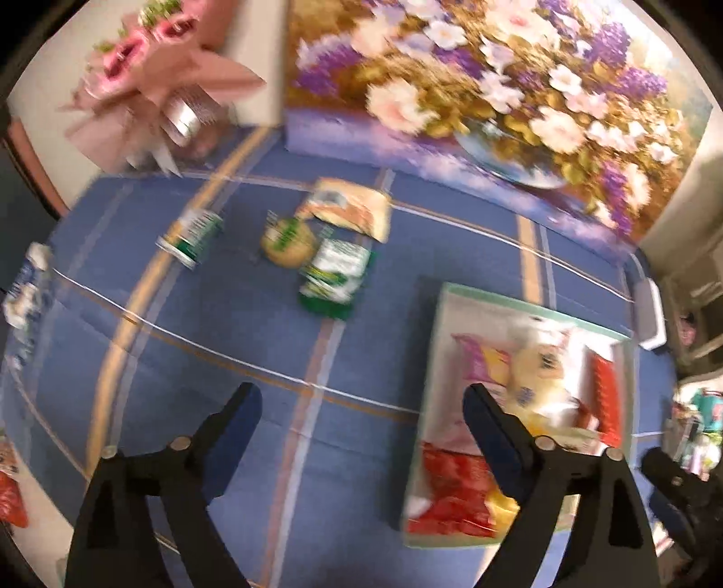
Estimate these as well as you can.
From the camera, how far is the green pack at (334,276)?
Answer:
around 0.243m
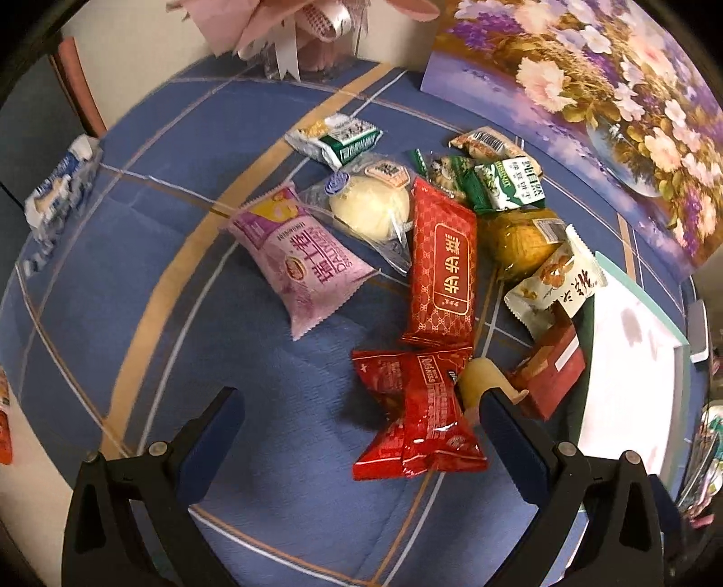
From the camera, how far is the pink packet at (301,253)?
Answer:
around 0.155m
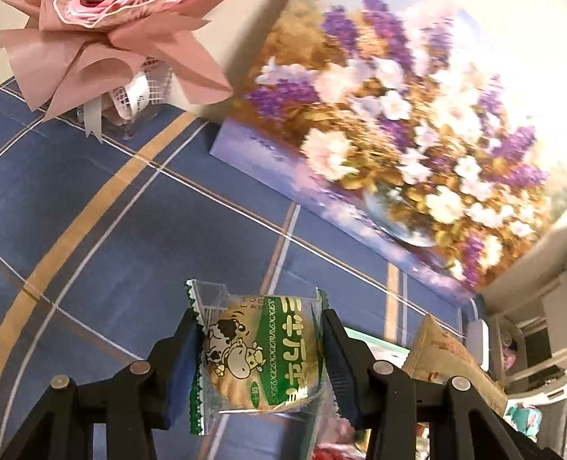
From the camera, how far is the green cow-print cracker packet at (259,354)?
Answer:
around 0.094m
